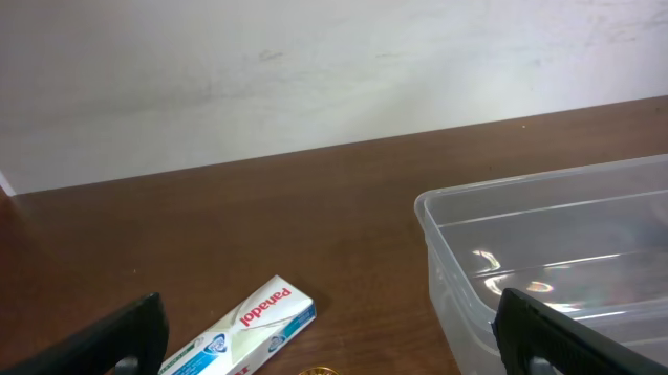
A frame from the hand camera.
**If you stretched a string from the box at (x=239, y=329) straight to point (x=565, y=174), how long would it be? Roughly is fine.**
Around 283 mm.

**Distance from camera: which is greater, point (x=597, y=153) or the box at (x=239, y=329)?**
Point (x=597, y=153).

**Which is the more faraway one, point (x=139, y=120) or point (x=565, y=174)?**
Point (x=139, y=120).

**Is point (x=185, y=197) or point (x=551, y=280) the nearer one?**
Point (x=551, y=280).

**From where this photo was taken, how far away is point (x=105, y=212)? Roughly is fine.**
Around 516 mm.

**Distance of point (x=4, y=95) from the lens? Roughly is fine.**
Around 534 mm.

